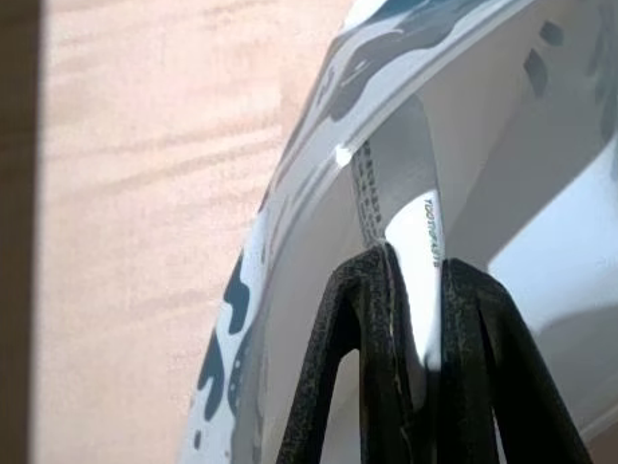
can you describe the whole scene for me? the camera looks down past two black gripper fingers that are pinching a narrow white and silvery item. they're over a whitish container with grey-blue markings, which sits on a pale wood-look surface. bright light and shadows fall across the inside of the container, and there's a dark strip along the left edge.
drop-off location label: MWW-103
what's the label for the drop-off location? the drop-off location label is MWW-103.
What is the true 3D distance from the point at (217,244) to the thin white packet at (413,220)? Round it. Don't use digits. fourteen centimetres
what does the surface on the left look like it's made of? it looks like light wood, with a faint grain.
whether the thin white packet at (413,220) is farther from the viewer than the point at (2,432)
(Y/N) N
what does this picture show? a black gripper is holding a slim white and silvery item with small printed text, inside a pale container with a grey-blue pattern on its outside.
